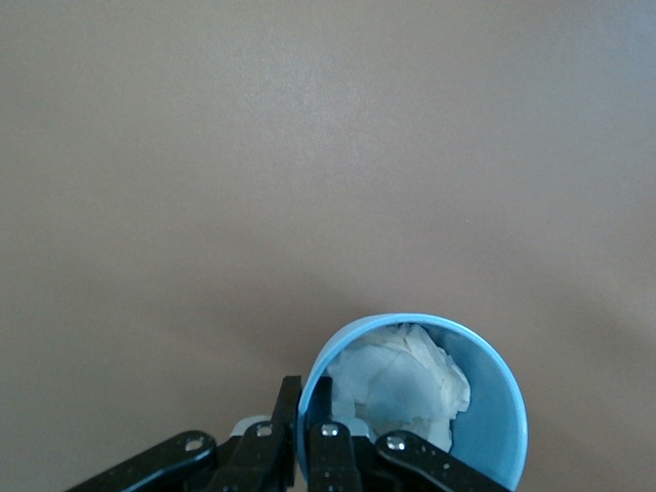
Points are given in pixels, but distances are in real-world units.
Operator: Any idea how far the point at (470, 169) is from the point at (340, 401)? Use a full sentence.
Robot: The segment joining the point at (470, 169) and the point at (340, 401) has a length of 6.6 inches.
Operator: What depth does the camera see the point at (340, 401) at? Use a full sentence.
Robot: Measured from the camera, the point at (340, 401) is 6.3 inches away.
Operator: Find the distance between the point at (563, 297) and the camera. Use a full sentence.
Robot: Seen from the camera, the point at (563, 297) lies at a depth of 10.2 inches.
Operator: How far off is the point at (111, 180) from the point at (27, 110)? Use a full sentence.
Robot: Going straight from the point at (27, 110) to the point at (111, 180) covers 2.6 inches.
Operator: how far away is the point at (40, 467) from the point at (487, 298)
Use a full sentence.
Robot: The distance from the point at (487, 298) to the point at (40, 467) is 12.6 inches.
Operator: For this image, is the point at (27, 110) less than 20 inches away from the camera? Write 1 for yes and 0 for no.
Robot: 1
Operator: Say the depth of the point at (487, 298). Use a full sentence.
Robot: From the viewpoint of this photo, the point at (487, 298) is 10.2 inches away.
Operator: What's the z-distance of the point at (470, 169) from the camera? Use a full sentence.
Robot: Measured from the camera, the point at (470, 169) is 9.9 inches away.
